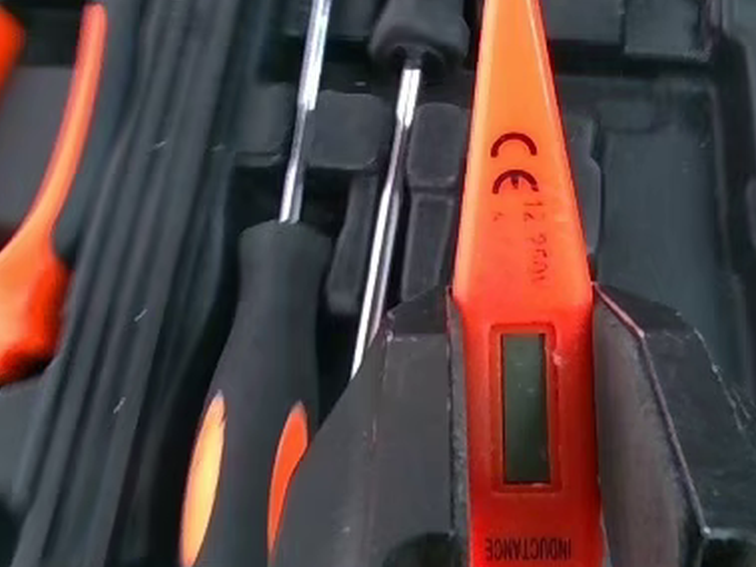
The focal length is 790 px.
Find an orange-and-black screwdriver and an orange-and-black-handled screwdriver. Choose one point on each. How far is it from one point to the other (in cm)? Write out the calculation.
Orange-and-black screwdriver: pixel (523, 284), depth ≈ 9.0 cm
Orange-and-black-handled screwdriver: pixel (262, 400), depth ≈ 15.3 cm
Offset in the image plane ≈ 5.1 cm
Depth offset = 15.3 - 9.0 = 6.3 cm
Total distance = √(offset in the image plane² + depth offset²) = √(5.1² + 6.3²) = 8.1 cm
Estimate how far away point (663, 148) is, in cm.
18.6
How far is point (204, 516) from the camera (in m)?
0.145
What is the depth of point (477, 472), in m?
0.086
